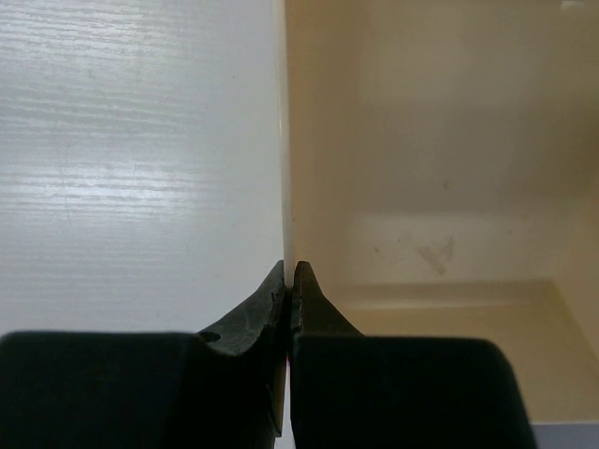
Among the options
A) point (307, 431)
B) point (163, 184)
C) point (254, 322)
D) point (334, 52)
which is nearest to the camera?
point (307, 431)

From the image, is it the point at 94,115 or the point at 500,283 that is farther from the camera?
the point at 500,283

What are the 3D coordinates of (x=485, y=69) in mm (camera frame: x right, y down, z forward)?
(72, -62, 148)

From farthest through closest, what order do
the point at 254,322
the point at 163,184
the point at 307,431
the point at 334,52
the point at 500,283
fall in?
1. the point at 500,283
2. the point at 163,184
3. the point at 334,52
4. the point at 254,322
5. the point at 307,431

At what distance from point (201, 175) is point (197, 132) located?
20mm

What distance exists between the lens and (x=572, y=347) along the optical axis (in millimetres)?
187

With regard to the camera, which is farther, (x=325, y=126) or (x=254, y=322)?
(x=325, y=126)

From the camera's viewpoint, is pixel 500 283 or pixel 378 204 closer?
pixel 378 204

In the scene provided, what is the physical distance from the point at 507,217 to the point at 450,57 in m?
0.085

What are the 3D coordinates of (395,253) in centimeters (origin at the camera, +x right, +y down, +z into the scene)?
(4.7, 1.7, 19.4)

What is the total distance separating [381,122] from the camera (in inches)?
6.20

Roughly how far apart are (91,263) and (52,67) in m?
0.097

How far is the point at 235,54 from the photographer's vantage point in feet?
0.488

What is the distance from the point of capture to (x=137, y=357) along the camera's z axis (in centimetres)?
3.2

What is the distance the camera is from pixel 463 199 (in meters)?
0.178

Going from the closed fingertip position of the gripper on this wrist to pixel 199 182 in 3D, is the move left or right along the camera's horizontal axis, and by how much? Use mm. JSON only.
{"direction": "left", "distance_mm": 46}

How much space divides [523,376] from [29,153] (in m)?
0.253

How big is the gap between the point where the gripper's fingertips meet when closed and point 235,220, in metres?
0.051

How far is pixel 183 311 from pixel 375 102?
15.4 cm

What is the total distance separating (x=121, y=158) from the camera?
0.168 meters

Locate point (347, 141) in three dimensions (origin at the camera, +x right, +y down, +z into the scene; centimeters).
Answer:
(1.8, -3.6, 16.2)

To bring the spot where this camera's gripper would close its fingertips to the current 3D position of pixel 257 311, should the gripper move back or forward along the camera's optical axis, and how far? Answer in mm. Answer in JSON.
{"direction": "back", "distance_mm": 58}

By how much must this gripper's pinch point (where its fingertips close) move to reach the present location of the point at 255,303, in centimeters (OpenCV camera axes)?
(-0.8, 0.3, -5.3)

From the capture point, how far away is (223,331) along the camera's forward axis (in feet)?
0.253

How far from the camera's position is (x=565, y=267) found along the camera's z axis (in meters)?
0.196

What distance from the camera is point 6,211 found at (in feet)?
0.587

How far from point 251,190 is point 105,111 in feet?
0.234
